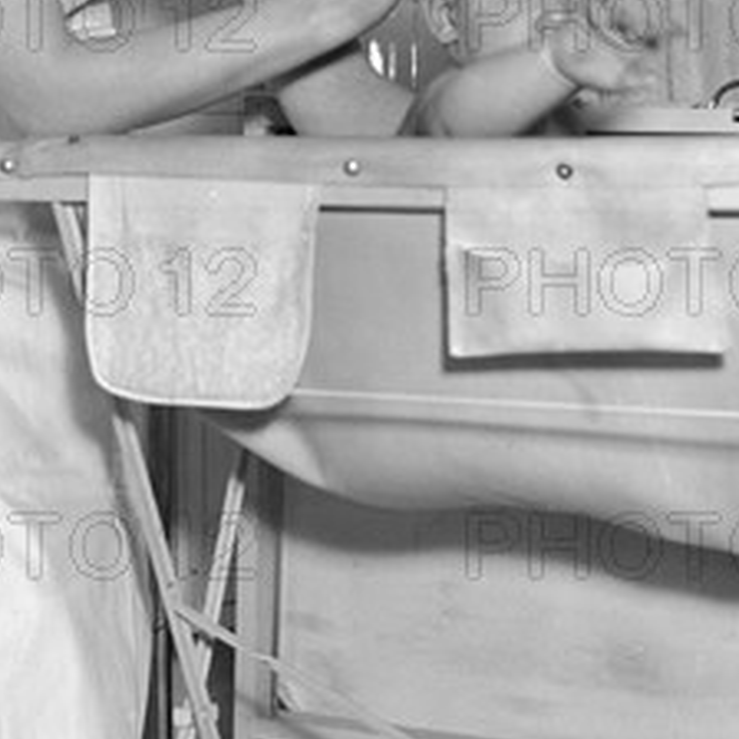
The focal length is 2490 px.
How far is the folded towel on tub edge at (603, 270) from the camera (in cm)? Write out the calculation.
Edges: (443, 274), (721, 272)
Physical size ≈ 16.4 cm
Size in pixels = √((721 − 443)² + (274 − 272)²) = 278 px
Depth = focal length × physical size ÷ size in pixels = 2490 × 16.4 ÷ 278 = 146.9 cm
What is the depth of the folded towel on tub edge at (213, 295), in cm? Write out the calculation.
Edges: (81, 293), (313, 293)
Physical size ≈ 15.1 cm
Size in pixels = 313 − 81 = 232 px
Depth = focal length × physical size ÷ size in pixels = 2490 × 15.1 ÷ 232 = 162.1 cm
